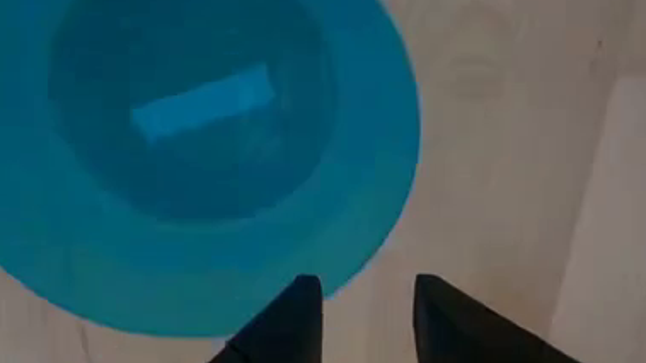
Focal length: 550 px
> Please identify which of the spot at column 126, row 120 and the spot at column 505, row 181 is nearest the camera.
spot at column 126, row 120
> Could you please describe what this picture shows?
A round teal-blue dish with a light blue rectangular piece in it sits on a pale wooden surface, with two dark gripper fingers at the bottom edge.
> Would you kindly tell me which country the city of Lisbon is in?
Portugal
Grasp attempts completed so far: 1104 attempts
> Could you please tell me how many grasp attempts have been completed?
1104 attempts
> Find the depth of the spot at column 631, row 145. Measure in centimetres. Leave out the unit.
20.9
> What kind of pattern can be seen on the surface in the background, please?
Faint wood grain
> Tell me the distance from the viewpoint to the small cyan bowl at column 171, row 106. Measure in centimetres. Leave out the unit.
17.6
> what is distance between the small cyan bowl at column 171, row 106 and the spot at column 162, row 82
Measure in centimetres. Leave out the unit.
0.8
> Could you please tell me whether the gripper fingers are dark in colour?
Yes, the gripper fingers look dark.
